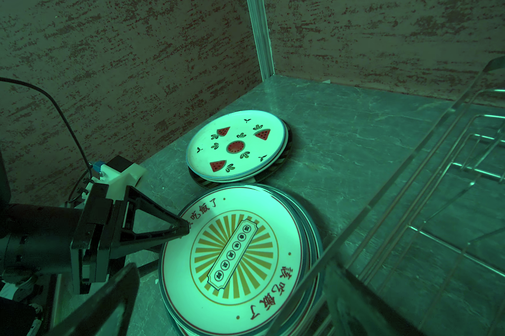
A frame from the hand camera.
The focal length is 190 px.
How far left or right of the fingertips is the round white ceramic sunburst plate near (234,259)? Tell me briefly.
It's 0.9 cm right.
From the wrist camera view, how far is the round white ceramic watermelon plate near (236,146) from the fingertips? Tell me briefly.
Around 31.5 cm, I'd say.
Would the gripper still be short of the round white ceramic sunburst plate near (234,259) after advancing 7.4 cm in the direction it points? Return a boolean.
True
